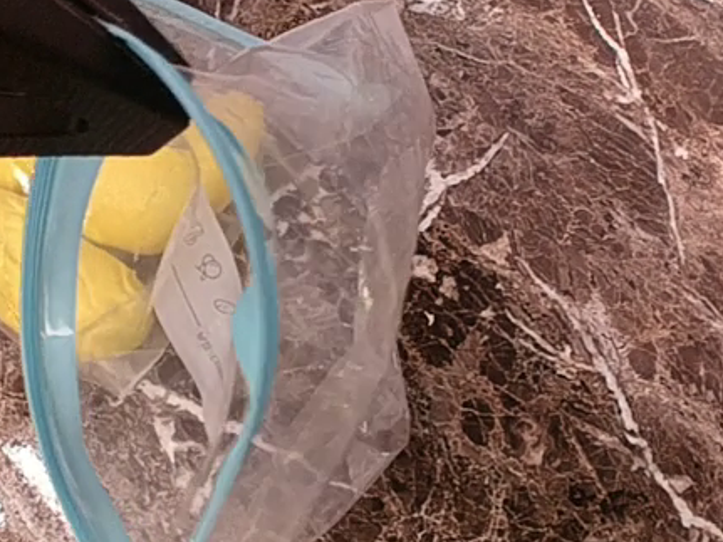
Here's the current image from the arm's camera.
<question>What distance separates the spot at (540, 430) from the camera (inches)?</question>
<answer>approx. 9.0 in</answer>
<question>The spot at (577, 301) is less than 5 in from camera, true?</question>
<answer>no</answer>
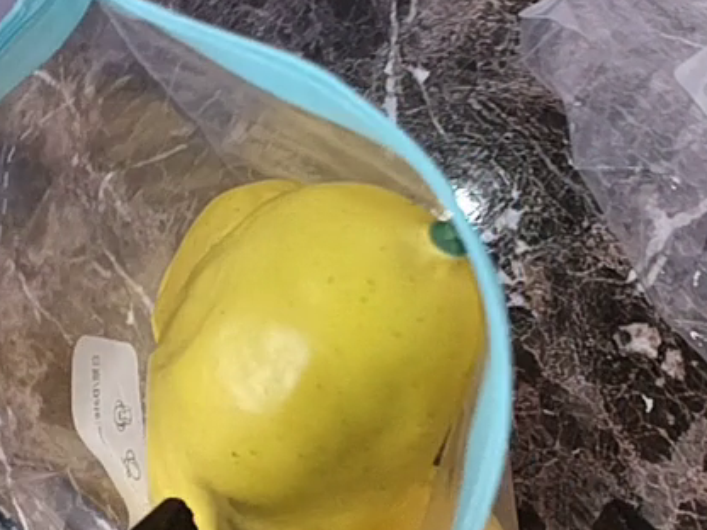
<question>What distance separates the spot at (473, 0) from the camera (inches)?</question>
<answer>approx. 9.5 in</answer>
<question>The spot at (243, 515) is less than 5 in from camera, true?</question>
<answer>yes</answer>
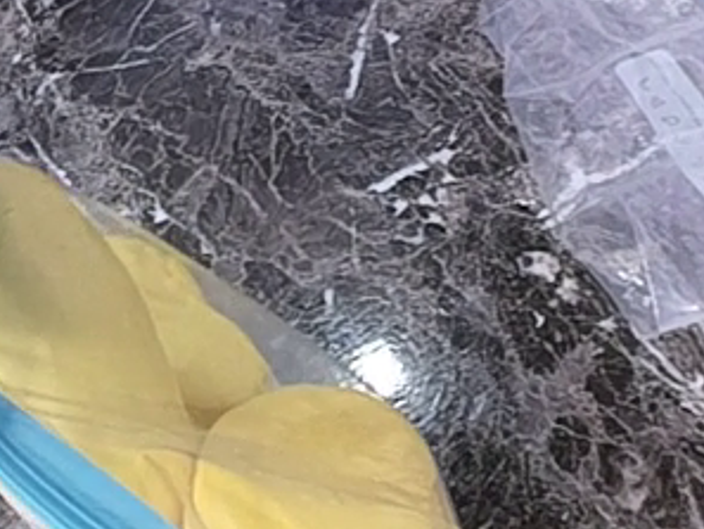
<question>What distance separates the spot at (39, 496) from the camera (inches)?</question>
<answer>approx. 4.2 in</answer>
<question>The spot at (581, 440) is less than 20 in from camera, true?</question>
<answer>yes</answer>
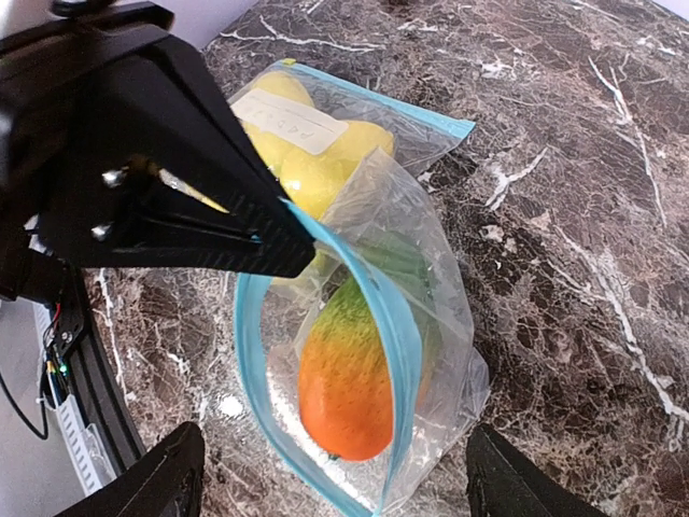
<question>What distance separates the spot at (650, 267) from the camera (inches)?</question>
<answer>approx. 7.1 in</answer>
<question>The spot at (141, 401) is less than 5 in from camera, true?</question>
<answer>no</answer>
